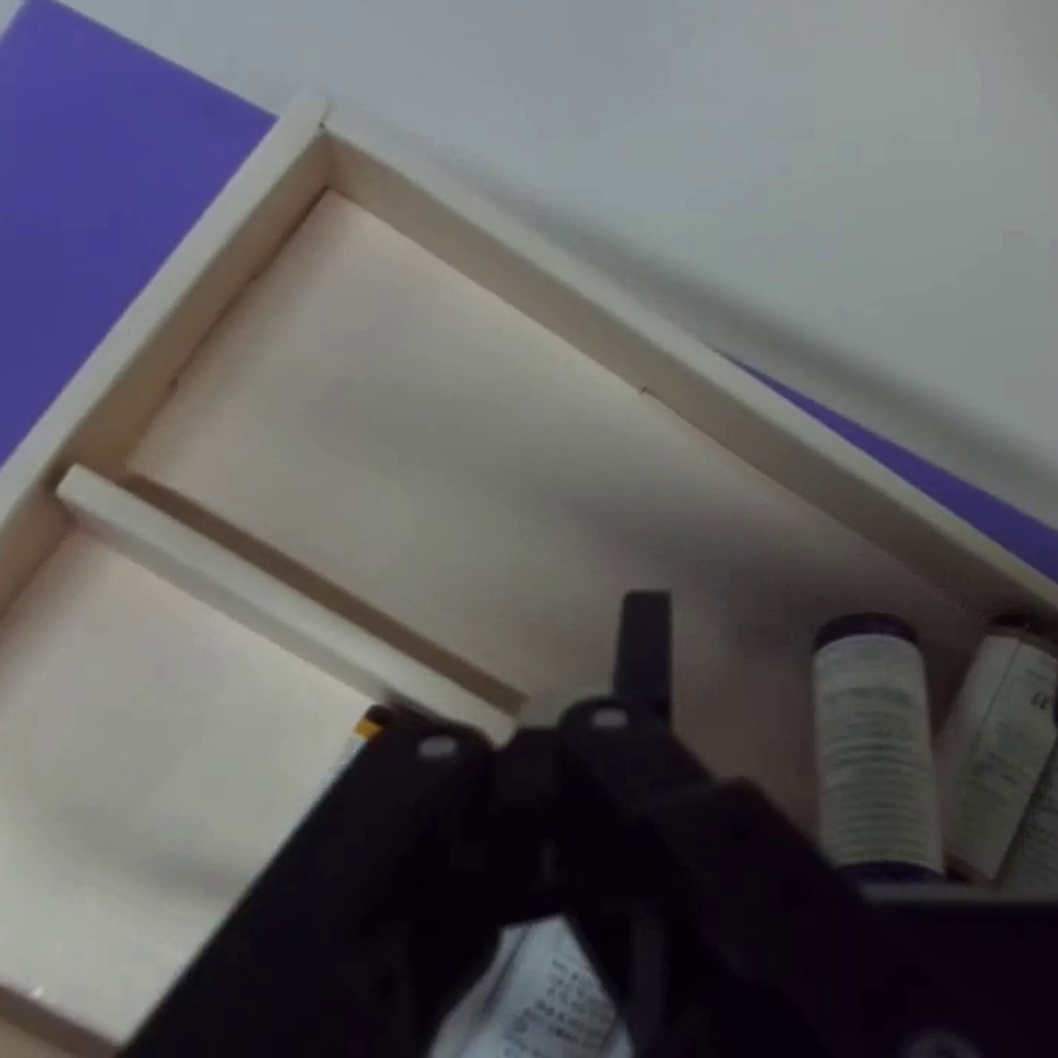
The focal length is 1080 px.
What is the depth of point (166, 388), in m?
0.213
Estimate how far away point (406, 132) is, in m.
0.243
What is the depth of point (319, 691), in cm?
21.5
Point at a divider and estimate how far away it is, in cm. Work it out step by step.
Pixel: (240, 576)
Edges: (58, 483), (474, 727)
Size in pixels = sqrt((474 - 58)^2 + (727 - 483)^2) = 482 px
True size: about 8.3 cm
Distance from the camera = focal length * true size / size in pixels = 1080 * 8.3 / 482 = 18.6 cm
